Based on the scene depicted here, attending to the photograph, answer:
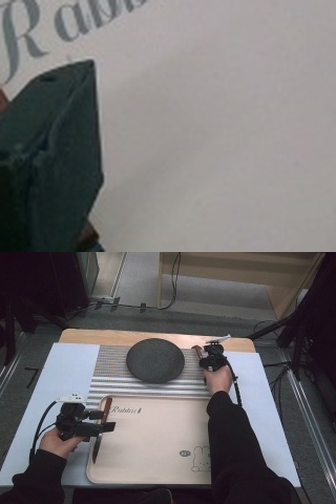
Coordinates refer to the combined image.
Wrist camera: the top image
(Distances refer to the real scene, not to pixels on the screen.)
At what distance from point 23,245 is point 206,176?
0.313 ft

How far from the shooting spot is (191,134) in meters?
0.167

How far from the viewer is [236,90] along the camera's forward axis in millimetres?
180

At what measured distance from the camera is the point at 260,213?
163 millimetres

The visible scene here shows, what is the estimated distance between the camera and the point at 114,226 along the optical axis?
0.483 ft

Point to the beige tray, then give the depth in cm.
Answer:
(334, 18), 21.2 cm

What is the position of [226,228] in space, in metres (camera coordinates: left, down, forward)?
(-0.017, 0.030, 0.157)

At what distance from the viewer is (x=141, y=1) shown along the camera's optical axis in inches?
7.17

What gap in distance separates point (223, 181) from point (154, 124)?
1.07 inches

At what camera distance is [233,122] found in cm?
17.4

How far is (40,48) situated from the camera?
162 mm

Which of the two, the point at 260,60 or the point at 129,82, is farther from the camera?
the point at 260,60

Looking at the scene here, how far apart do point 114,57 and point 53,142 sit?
3.72 inches

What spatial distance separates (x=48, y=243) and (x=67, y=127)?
1.7 centimetres

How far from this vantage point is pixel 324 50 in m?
0.202

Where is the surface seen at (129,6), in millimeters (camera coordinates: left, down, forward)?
(12, -40, 179)
